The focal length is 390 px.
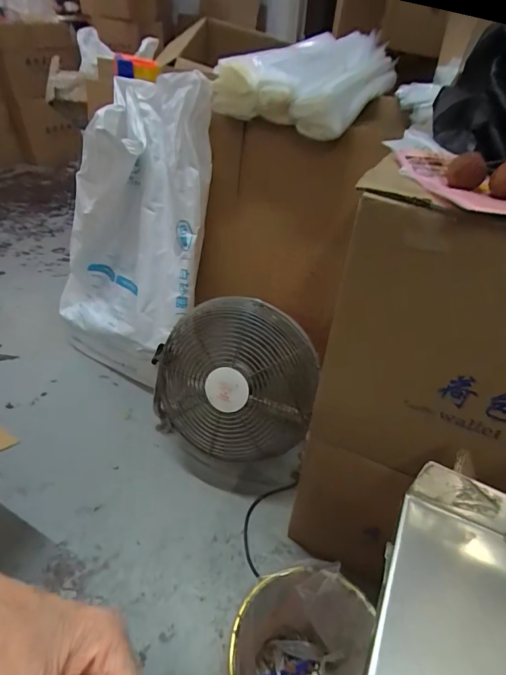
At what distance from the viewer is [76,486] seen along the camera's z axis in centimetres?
93.9

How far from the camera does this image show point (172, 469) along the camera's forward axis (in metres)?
0.994

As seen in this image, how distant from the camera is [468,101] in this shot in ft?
1.504

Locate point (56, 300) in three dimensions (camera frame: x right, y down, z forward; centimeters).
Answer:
(-73.1, -13.9, 145.2)

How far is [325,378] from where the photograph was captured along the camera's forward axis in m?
0.548

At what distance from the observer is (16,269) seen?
1.608 m

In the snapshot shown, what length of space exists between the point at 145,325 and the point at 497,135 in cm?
82.3

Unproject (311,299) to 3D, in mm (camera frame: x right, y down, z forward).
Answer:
(172, -111, 1137)

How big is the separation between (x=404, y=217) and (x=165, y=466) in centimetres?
85.3

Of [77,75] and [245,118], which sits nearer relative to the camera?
[245,118]

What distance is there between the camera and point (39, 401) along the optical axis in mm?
1112

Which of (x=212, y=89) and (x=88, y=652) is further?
(x=212, y=89)

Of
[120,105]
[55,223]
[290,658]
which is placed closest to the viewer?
[290,658]

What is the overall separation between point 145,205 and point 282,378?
21.09 inches

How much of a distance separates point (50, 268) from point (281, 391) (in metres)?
1.226

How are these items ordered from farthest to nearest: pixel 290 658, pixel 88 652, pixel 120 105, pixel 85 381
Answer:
1. pixel 85 381
2. pixel 120 105
3. pixel 290 658
4. pixel 88 652

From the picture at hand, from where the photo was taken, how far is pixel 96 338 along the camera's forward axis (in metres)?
1.164

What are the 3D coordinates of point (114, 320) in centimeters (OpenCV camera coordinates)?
(-38.7, -4.7, 108.7)

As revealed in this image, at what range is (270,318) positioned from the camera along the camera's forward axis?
2.775 feet

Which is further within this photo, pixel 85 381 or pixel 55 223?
pixel 55 223

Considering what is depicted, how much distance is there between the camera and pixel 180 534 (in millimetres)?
867

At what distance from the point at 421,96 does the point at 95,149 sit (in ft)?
2.226

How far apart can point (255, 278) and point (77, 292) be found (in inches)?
21.75
